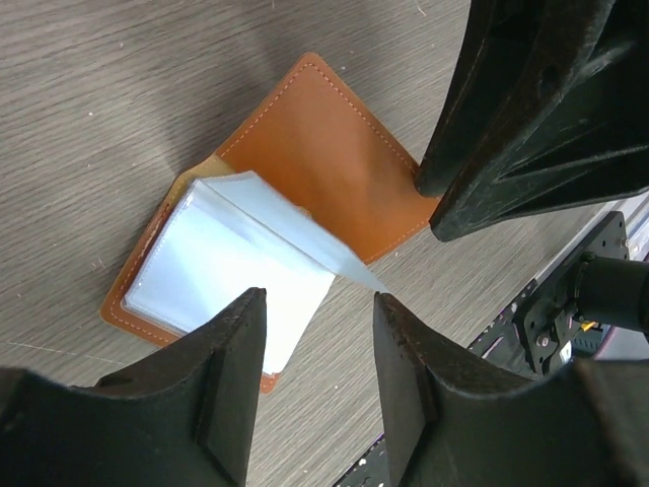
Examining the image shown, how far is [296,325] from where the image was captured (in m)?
0.239

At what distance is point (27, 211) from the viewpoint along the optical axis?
172 mm

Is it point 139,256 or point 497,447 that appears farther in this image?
point 139,256

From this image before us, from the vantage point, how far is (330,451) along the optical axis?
0.896 ft

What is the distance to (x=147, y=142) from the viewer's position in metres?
0.195

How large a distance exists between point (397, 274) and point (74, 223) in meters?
0.190

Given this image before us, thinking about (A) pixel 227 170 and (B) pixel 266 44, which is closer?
(A) pixel 227 170

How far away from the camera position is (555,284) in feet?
1.285

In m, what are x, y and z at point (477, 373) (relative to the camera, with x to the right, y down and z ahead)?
(0.026, 0.022, 0.075)

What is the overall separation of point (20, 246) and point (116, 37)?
0.310ft

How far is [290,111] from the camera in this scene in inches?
7.10

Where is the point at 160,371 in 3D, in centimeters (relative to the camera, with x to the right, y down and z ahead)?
(-2.9, 2.3, 7.8)

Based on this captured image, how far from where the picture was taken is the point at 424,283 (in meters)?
0.307

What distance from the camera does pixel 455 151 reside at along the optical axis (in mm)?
186

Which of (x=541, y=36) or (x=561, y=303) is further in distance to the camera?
(x=561, y=303)

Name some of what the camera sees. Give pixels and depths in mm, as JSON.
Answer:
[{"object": "grey wood-grain table", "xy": [17, 122], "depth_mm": 168}, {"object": "brown leather card holder", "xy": [327, 162], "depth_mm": 195}]

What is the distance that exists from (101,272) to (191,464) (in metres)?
0.147

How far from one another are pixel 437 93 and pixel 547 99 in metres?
0.183
